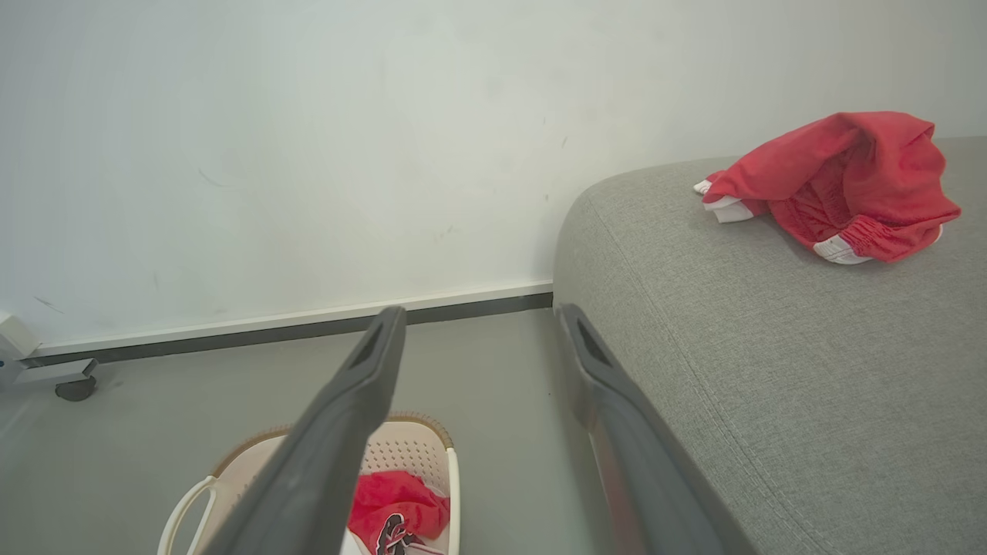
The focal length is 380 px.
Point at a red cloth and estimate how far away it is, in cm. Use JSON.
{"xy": [844, 176], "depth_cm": 27.9}
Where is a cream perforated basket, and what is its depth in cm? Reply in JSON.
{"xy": [409, 445], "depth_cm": 52.0}
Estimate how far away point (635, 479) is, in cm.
6.6
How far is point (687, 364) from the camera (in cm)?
29.5
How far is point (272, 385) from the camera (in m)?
0.750
